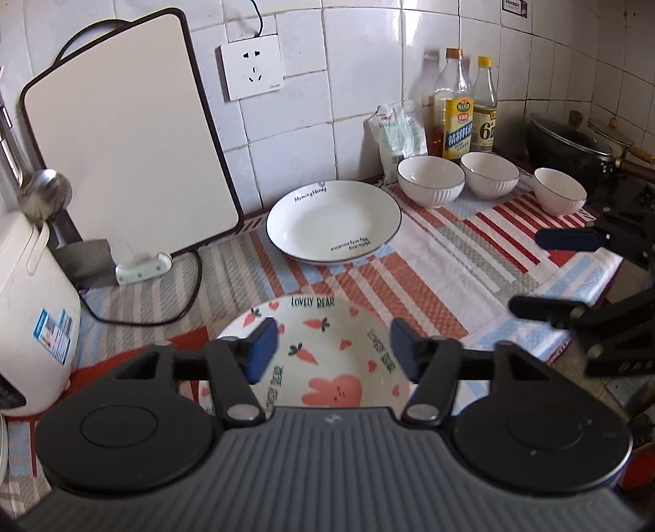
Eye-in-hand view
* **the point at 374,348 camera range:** 0.29 metres
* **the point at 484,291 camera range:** 0.36 metres
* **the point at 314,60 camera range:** 0.41 metres
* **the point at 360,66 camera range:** 0.45 metres
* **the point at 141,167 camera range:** 0.36 metres
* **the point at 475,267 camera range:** 0.39 metres
